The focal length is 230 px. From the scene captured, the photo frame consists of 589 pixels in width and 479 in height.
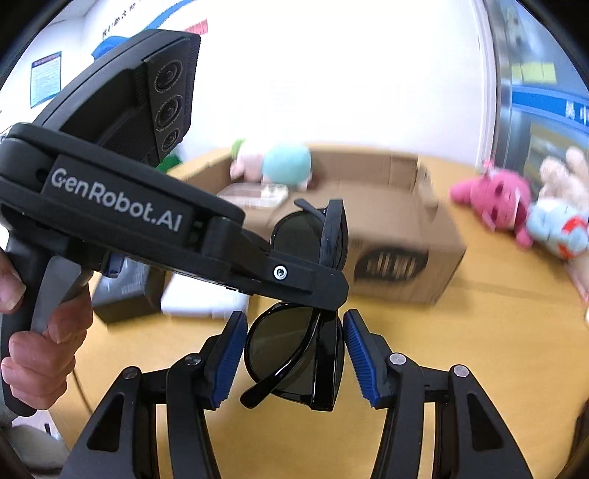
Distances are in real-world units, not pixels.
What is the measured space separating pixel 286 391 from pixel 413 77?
1088mm

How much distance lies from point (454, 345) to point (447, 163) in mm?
867

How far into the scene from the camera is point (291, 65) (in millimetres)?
746

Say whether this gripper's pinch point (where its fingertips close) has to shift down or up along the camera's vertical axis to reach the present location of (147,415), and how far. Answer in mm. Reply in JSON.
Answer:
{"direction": "down", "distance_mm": 20}

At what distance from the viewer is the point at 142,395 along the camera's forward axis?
5.5 centimetres

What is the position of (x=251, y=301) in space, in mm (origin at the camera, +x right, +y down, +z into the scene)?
(-52, 55, 266)

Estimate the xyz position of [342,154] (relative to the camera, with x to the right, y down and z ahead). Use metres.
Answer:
(0.115, -0.244, 0.501)

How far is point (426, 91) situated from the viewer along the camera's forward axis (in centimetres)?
64.2

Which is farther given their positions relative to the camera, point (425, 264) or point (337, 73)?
point (337, 73)

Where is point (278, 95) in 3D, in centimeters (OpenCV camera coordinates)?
(-7.3, -74.6, 85.9)

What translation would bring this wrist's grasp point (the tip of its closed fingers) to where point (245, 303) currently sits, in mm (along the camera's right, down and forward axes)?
(-57, 17, 121)

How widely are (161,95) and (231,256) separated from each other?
0.238 ft

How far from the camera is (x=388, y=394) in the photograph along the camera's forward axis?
60 mm

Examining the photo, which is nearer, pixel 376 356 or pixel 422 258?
pixel 376 356

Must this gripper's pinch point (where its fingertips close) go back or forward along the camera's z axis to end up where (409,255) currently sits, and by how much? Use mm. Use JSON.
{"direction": "forward", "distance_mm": 67}

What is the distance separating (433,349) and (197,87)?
4.645 feet

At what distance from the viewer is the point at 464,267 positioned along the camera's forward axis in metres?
0.279

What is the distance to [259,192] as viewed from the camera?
48.7 cm

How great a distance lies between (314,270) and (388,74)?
102.3 centimetres

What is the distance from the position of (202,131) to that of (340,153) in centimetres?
98.3

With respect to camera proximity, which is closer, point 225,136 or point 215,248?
point 215,248

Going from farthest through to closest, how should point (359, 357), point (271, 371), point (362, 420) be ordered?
point (362, 420) → point (271, 371) → point (359, 357)

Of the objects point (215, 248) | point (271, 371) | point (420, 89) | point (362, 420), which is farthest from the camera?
point (420, 89)

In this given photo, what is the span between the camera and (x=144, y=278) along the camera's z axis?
0.243 m

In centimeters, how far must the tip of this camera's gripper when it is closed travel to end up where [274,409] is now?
10.6

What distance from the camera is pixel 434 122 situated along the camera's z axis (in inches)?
28.31

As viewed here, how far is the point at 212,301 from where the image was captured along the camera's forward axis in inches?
9.65
